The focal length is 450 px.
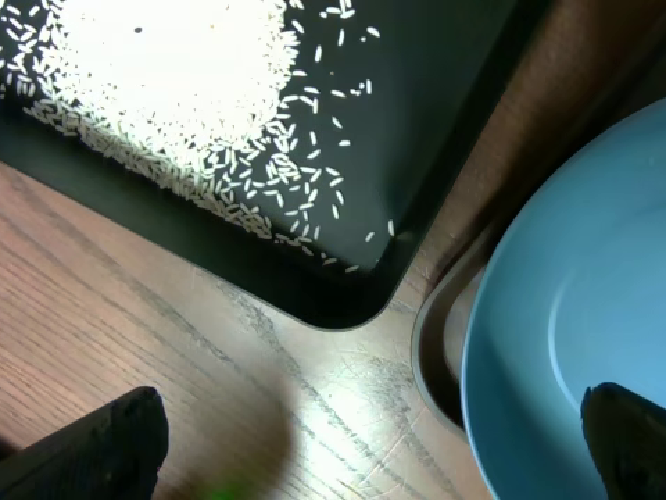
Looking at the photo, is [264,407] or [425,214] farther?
[264,407]

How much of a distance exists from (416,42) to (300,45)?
0.049m

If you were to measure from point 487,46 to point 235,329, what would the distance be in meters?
0.172

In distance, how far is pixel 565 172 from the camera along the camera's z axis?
0.147 m

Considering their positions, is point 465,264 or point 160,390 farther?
point 160,390

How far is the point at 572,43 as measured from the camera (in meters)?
0.170

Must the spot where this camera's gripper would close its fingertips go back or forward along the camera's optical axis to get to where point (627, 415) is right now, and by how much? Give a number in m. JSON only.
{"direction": "back", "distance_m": 0.022}

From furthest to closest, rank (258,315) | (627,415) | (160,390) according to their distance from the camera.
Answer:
(160,390), (258,315), (627,415)

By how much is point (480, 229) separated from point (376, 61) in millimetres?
84

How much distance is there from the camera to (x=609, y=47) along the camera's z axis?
16.8cm

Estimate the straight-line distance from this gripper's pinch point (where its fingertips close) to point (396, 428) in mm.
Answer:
139

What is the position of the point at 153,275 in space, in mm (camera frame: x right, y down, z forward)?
(-89, 13, 231)

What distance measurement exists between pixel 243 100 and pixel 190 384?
0.473ft

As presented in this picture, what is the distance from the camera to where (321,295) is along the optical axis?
20.3cm

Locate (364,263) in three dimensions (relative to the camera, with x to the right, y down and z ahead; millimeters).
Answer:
(14, 6, 205)

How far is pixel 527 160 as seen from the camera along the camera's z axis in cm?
18.2

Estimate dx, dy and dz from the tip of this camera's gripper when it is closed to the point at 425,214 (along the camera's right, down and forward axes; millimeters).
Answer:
(32, -49, 94)

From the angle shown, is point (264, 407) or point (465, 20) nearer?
point (465, 20)

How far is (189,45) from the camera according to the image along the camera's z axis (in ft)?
0.661

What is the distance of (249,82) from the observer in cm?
19.9

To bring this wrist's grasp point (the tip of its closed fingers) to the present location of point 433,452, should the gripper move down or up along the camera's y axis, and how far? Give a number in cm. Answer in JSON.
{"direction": "down", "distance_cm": 6.6}

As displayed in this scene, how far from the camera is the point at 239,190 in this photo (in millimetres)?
210

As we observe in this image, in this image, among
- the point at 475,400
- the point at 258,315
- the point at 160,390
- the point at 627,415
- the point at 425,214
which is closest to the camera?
the point at 627,415

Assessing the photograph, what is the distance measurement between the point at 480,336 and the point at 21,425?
26.1cm

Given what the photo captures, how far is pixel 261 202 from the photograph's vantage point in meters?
0.209

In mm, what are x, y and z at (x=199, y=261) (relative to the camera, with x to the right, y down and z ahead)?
(-54, 5, 188)

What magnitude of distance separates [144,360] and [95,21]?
16.3cm
